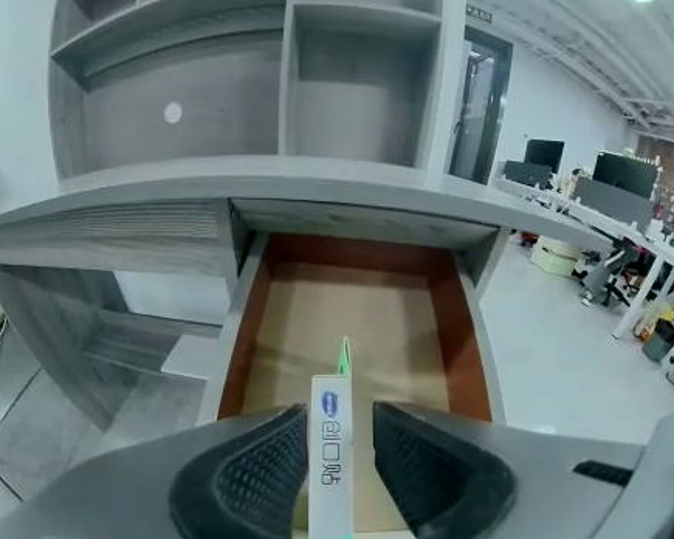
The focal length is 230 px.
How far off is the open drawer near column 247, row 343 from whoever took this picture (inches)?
6.6 inches.
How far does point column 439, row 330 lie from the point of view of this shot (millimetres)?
211 millimetres.
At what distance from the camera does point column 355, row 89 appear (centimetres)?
43.2 centimetres.
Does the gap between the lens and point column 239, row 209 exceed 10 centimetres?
Yes.
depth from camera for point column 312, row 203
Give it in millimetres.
160 millimetres.
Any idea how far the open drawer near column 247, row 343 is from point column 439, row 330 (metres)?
0.174 metres.
